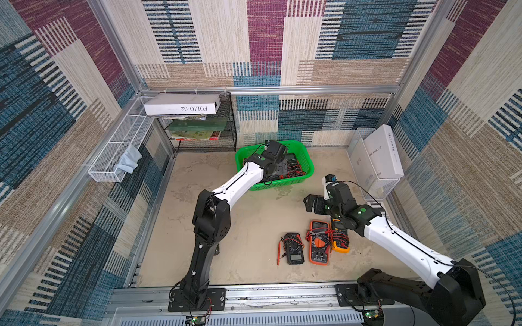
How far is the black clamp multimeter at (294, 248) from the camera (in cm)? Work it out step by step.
Edge pixels: (292, 232), (295, 264)
Actual size: about 12.3 cm
Size in pixels = sqrt((295 - 292)^2 + (264 - 232)^2) = 32 px
Focal length: about 210 px
Depth = focal length * actual size / size in pixels = 210 * 12.3 / 32 = 80.7 cm
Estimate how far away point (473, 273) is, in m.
0.410
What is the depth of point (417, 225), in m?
0.908
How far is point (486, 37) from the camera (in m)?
0.604
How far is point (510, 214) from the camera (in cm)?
55.8
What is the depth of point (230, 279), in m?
0.794
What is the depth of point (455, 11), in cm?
70.4
